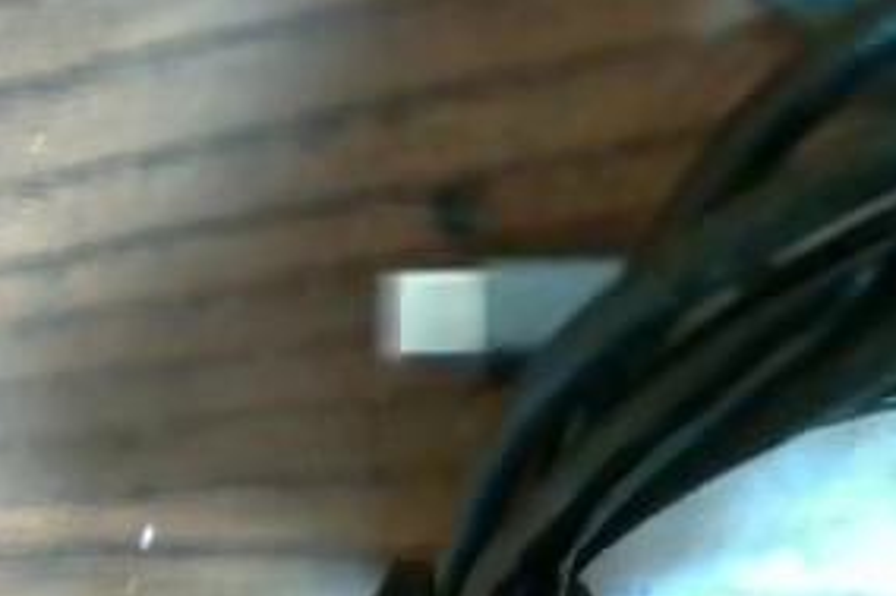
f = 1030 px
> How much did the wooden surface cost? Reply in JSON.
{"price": null, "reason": "can't tell from the photo"}
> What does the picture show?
A blurry close-up of a brown wood-look surface with a small white and grey block-like object near the middle, dark cable-like strands on the right, and a bright pale area in the lower right corner.
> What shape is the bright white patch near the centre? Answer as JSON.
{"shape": "square"}
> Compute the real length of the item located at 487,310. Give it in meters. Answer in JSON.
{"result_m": 0.018}
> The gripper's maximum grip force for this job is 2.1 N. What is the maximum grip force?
The maximum grip force is 2.1 N.
